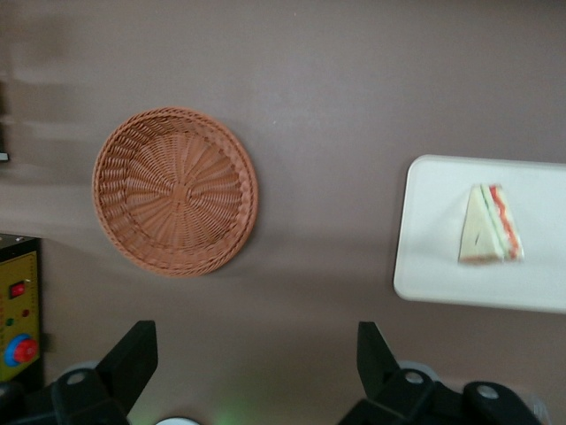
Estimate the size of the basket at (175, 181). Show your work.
Physical size ≈ 29.0 cm
Edges: (175, 107), (175, 275)
Size in pixels = 275 - 107 = 168 px
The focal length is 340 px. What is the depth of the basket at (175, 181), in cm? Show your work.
Depth = focal length × physical size / size in pixels = 340 × 29.0 / 168 = 58.7 cm
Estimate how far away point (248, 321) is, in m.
0.680
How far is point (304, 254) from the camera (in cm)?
65.1
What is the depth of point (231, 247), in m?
0.602
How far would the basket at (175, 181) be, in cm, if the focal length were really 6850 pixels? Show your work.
Depth = focal length × physical size / size in pixels = 6850 × 29.0 / 168 = 1182.4 cm
